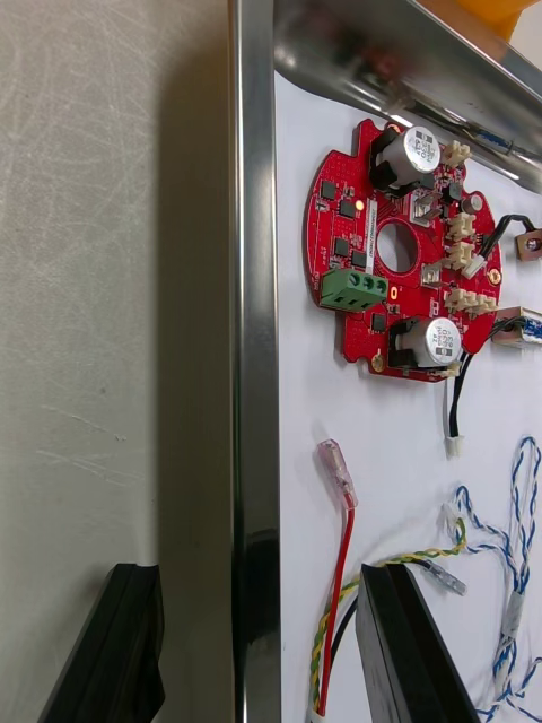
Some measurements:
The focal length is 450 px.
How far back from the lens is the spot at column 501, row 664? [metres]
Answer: 0.20
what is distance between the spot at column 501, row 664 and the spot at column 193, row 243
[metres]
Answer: 0.23
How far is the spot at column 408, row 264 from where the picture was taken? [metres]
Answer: 0.17
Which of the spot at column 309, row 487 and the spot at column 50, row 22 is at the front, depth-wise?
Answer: spot at column 50, row 22
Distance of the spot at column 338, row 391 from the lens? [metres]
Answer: 0.15
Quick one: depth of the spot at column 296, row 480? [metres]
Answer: 0.14
